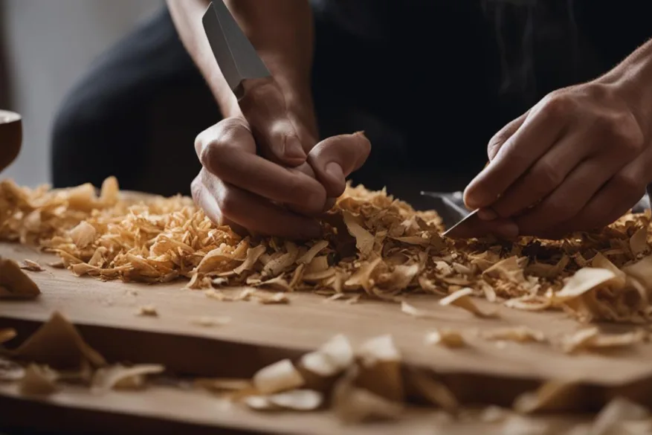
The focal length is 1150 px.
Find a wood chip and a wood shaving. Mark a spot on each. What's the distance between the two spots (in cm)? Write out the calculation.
Wood chip: at (466, 303), depth ≈ 63.6 cm
Wood shaving: at (58, 346), depth ≈ 60.6 cm
Gap in the image plane ≈ 21.7 cm
Depth gap = 63.6 - 60.6 = 3.0 cm
Distance = sqrt(gap in the image plane^2 + depth gap^2) = sqrt(21.7^2 + 3.0^2) = 21.9 cm
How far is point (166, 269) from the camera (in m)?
0.72
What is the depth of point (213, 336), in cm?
59.9
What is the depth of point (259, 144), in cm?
77.1
